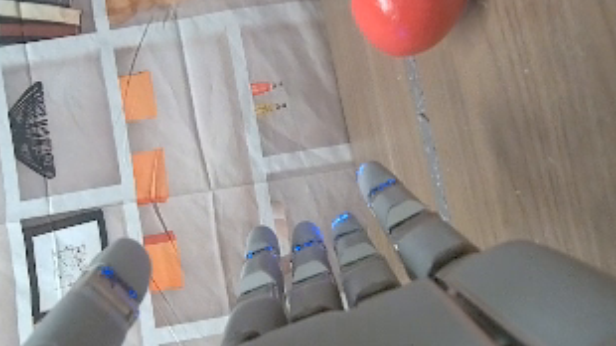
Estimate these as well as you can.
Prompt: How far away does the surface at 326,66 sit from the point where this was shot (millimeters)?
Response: Close to 571 mm.

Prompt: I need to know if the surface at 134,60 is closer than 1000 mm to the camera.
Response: Yes

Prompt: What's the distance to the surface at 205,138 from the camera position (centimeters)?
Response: 54.5 cm.

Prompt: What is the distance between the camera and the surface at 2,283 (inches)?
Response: The depth is 19.7 in.

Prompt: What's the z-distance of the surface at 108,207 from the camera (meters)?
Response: I'd estimate 0.522 m.

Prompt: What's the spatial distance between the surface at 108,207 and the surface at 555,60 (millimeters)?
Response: ~488 mm

